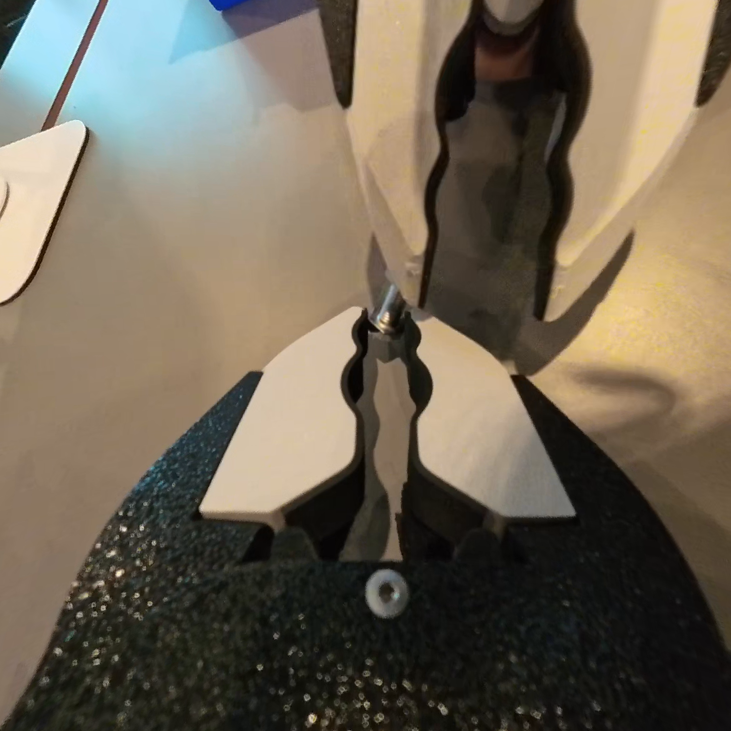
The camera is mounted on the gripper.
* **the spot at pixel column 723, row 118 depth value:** 121 millimetres.
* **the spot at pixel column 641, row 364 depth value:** 116 millimetres.
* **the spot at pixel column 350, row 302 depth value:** 165 millimetres.
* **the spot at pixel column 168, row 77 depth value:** 279 millimetres.
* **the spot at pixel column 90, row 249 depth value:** 256 millimetres.
